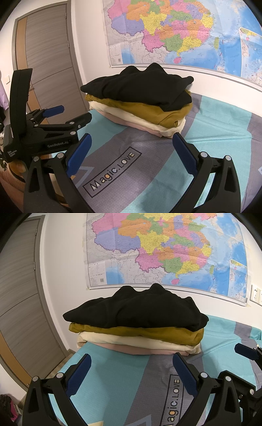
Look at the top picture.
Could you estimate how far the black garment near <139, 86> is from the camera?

about 0.275 m

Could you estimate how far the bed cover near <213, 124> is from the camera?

about 0.251 m

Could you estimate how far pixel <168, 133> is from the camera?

about 0.250 m

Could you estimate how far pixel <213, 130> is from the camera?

about 0.233 m

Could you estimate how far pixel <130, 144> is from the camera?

about 0.261 m

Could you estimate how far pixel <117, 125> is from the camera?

about 0.341 m

